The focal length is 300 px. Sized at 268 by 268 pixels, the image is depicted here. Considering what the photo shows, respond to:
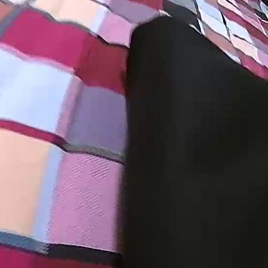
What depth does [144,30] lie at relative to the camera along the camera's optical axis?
0.231 meters

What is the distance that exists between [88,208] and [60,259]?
0.031 m

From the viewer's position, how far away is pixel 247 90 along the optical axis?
20.9 centimetres

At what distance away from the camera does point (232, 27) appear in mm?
502

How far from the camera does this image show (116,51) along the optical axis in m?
0.251

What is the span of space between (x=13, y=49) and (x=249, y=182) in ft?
0.586

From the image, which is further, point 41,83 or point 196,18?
point 196,18

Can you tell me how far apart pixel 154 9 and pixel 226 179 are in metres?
0.258

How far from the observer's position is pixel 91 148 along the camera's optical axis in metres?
0.176

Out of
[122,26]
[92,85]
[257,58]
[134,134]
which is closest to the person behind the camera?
[134,134]

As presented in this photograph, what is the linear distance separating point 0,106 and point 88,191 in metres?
0.070

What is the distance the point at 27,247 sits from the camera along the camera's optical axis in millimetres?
125

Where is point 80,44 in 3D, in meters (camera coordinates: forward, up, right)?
(0.231, 0.071, -0.044)

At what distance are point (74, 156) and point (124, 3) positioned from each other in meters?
0.220

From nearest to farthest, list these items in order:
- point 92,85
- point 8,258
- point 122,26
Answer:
point 8,258 < point 92,85 < point 122,26

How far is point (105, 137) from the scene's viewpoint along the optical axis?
0.187 m

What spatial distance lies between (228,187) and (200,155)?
2.5 cm

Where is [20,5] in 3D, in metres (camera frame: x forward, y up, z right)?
(0.225, 0.109, -0.098)

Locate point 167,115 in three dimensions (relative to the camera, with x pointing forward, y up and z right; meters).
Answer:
(0.176, 0.011, 0.019)

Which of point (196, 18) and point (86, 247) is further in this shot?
point (196, 18)

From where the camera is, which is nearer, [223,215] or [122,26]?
[223,215]

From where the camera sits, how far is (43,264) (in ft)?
0.406

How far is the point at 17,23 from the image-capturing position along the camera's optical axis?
0.686ft
